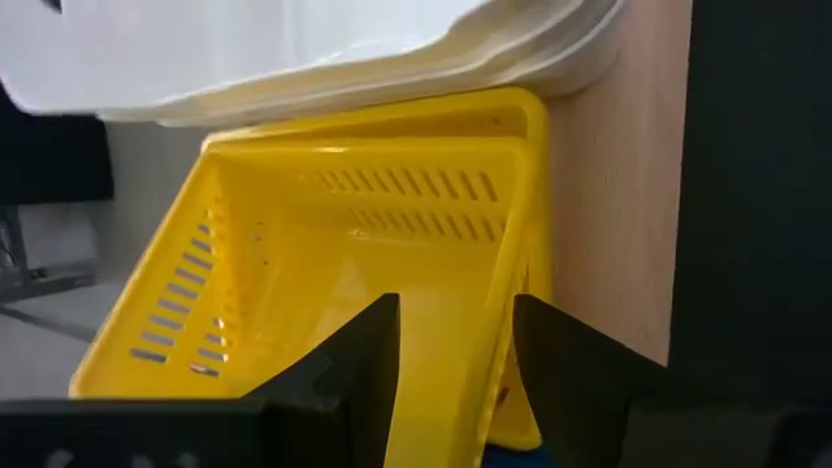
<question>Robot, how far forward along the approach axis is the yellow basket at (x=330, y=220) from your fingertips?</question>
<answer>I'd say 134 millimeters.</answer>
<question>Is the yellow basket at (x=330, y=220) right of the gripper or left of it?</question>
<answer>I'd say left.</answer>
